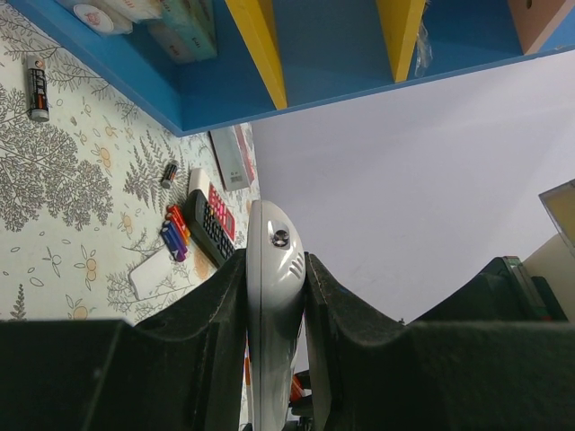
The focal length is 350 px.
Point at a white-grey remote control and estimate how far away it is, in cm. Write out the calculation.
Position in the image: (271, 306)
Edges: (248, 315), (301, 315)
Span in the image = 301 − 248 = 53 px
Physical span ≈ 1.7 cm
Depth = focal length × physical span / span in the image = 350 × 1.7 / 53 = 11.2 cm
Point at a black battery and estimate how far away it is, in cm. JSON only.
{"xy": [36, 85], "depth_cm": 22.5}
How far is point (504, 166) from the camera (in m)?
0.776
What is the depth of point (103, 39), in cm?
29.6
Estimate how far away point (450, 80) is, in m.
0.822
